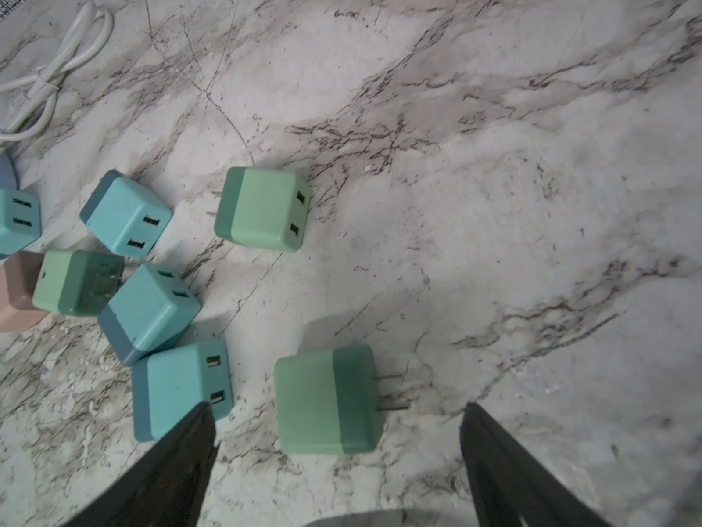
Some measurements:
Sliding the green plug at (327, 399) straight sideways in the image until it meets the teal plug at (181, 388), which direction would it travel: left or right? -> left
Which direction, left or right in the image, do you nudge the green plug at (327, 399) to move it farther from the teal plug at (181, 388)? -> right
